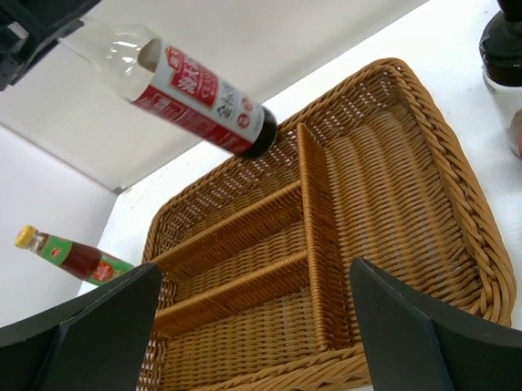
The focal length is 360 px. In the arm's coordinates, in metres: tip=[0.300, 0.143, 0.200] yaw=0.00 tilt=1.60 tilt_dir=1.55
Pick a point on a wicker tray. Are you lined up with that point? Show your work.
Wicker tray: pixel (412, 182)
Going straight down, the gripper lands at: (420, 373)
Error right in the picture ≈ 0.042 m, ignoring height (the point only appears left of the landing spot because of the viewpoint)
Error up in the picture ≈ 0.160 m
Picture right, in the arm's axes = (cos(yaw), sin(yaw)) = (cos(0.00), sin(0.00)) = (1.000, 0.000)
Picture up, in the arm's axes = (-sin(yaw), cos(yaw)) = (0.000, 1.000)
Move = error right * picture right + error up * picture up = 0.042 * (1.000, 0.000) + 0.160 * (0.000, 1.000) = (0.042, 0.160) m
Target = tip + move = (0.300, 0.143) + (0.042, 0.160) = (0.342, 0.303) m
Distance to move = sqrt(0.042^2 + 0.160^2) = 0.165 m
Lined up (within 0.02 m)? 0.165 >= 0.02, so no
